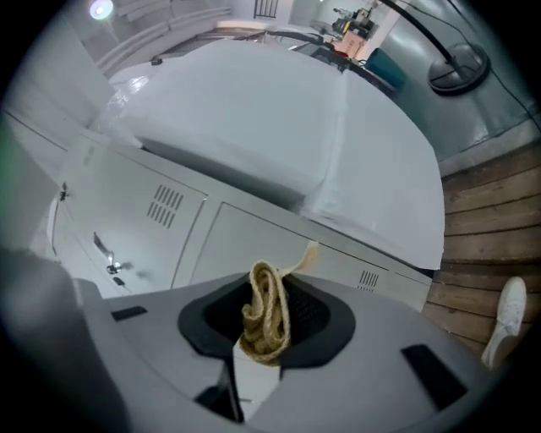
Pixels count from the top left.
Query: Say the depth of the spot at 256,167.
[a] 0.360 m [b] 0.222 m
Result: [b]
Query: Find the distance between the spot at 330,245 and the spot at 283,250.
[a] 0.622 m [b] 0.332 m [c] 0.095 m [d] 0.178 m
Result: [c]
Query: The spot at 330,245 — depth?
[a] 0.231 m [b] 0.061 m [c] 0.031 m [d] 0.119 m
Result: [a]
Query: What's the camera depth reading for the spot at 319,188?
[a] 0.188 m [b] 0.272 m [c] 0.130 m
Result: [a]
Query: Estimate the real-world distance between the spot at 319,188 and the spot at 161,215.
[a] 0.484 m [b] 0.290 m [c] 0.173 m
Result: [b]
